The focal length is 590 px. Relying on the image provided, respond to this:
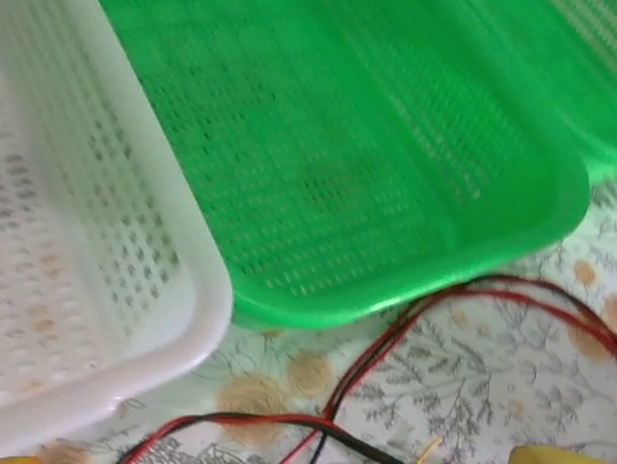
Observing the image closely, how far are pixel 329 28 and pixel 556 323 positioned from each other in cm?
29.8

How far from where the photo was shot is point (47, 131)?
0.352 metres

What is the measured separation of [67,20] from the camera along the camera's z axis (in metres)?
0.310

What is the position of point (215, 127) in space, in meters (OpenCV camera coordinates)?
(-0.068, -0.075, 0.426)

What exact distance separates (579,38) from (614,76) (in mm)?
55

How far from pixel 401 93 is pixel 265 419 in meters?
0.273

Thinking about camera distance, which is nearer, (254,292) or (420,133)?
(254,292)

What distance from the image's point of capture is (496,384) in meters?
0.389

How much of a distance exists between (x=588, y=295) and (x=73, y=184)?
0.375 metres

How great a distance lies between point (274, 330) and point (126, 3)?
0.287m

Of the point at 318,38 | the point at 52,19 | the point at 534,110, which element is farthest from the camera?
the point at 318,38

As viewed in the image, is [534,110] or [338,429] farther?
[534,110]

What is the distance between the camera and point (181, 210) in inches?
10.22

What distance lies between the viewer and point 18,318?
0.306 metres

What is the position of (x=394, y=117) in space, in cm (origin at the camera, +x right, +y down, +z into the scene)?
(6.6, -8.9, 47.6)

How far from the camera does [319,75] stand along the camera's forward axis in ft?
1.608

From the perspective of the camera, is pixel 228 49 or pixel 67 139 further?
pixel 228 49

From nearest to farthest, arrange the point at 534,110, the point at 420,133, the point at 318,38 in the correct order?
the point at 534,110 → the point at 420,133 → the point at 318,38

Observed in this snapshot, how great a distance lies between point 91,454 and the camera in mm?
287

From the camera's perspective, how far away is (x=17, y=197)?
344 mm

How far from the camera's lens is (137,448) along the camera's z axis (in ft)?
0.968

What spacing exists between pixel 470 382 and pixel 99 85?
11.16 inches

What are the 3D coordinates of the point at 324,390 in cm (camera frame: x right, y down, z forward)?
(0.9, 9.4, 34.8)
